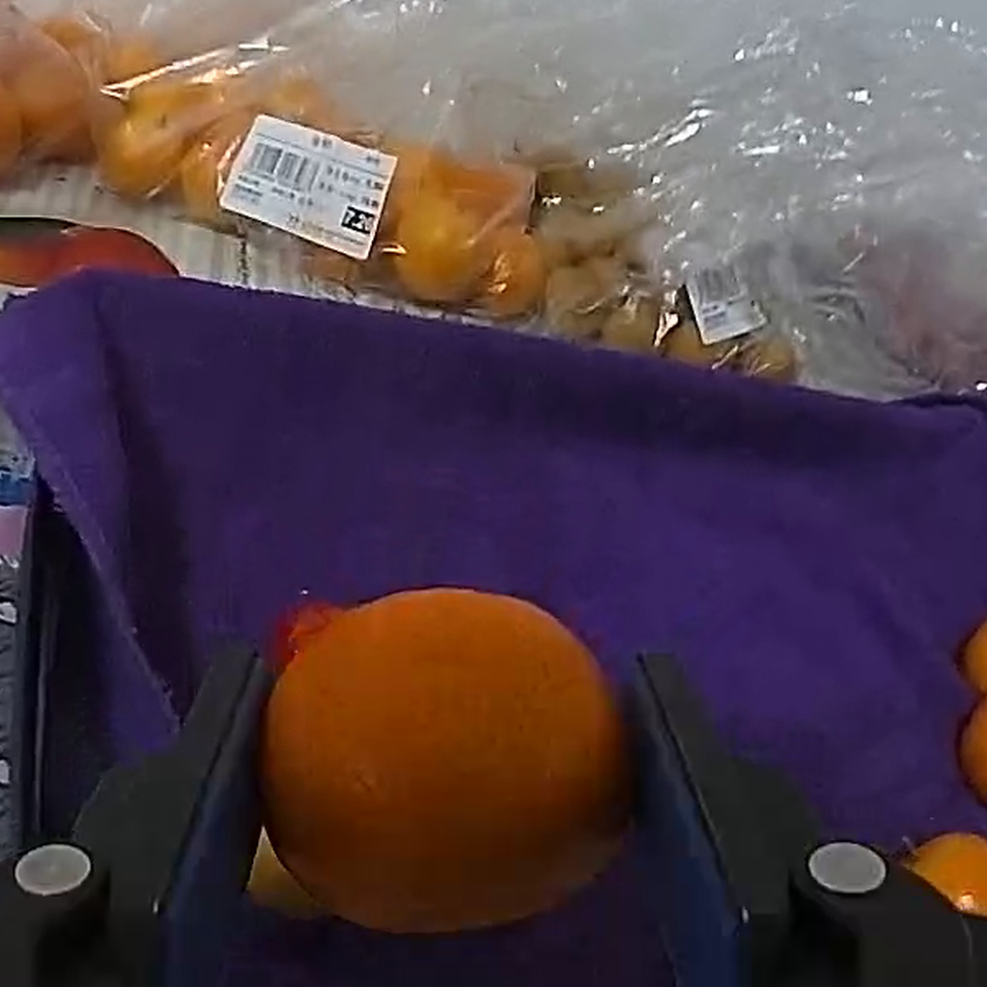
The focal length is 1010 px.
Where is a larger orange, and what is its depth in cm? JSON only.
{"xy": [448, 782], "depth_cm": 9.5}
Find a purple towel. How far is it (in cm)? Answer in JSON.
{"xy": [237, 454], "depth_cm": 25.1}
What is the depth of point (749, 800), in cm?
8.7
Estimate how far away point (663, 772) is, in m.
0.09
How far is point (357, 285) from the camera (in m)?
0.34
